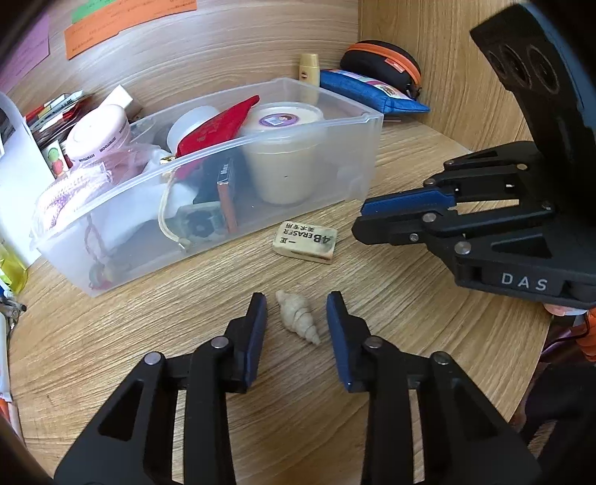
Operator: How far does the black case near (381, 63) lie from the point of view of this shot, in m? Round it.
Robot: I'd say 0.27 m.
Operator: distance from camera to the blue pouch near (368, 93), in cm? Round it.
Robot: 27 cm.
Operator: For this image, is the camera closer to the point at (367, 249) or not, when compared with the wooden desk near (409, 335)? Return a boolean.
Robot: False
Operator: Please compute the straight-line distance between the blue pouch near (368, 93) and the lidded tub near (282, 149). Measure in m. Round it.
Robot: It comes to 0.24 m.
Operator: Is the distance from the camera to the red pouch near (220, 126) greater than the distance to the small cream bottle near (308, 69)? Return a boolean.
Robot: False
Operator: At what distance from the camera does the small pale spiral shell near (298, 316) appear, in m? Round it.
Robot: I'd estimate 0.12 m.
